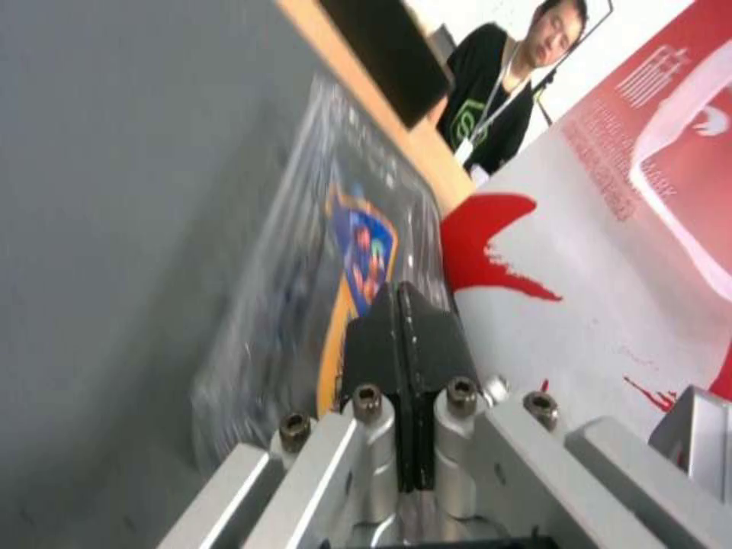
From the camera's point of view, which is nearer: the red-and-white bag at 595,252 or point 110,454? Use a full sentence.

Of the red-and-white bag at 595,252 and point 110,454, the shallower in depth is point 110,454.

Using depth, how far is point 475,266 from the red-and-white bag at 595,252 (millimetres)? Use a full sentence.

Taking depth into account, point 475,266 and the red-and-white bag at 595,252 are 97 mm apart.

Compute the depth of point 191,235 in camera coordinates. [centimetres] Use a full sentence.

In this image, the depth of point 191,235 is roughly 14.6 cm.

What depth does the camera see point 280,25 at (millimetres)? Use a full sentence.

Relative to the camera, point 280,25 sits at a depth of 314 mm.

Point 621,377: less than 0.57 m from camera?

yes

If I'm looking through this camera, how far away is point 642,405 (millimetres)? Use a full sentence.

Point 642,405 has a depth from the camera of 223 mm.

